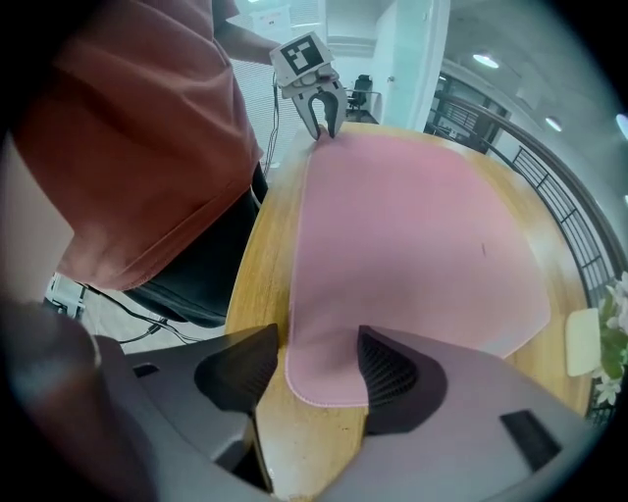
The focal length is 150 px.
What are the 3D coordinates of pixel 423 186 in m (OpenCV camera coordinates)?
(0.152, -0.097, 0.178)

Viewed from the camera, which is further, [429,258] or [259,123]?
[259,123]

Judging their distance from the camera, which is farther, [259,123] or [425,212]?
[259,123]

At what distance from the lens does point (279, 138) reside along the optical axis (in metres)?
1.57

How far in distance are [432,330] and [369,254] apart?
0.09 meters

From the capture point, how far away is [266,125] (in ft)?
4.83

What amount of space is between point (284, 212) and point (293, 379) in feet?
0.52

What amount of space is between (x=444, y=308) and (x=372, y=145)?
11.75 inches

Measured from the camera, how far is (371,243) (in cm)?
13.7

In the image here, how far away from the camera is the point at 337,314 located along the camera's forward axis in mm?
108

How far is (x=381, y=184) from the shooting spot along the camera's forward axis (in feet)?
0.59

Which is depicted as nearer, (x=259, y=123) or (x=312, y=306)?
(x=312, y=306)

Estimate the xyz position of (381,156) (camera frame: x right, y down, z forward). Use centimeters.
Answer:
(11.0, -17.1, 22.2)

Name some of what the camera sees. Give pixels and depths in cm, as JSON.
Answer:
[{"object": "mat", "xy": [413, 226], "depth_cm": 14.4}]

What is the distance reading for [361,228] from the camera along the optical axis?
0.15 metres

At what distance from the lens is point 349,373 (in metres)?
0.09

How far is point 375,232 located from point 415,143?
1.037ft

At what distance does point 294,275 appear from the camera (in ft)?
0.41
